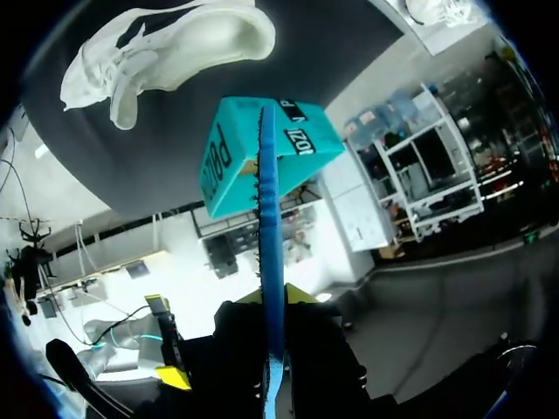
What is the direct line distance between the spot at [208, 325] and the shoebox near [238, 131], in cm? 318.7 cm.
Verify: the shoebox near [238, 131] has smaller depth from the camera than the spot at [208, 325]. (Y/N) Y.
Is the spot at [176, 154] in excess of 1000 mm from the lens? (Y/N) N.
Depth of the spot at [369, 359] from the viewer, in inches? 73.4 in.
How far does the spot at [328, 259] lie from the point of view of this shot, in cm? 383.7 cm.
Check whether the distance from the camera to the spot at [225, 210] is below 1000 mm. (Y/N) Y.
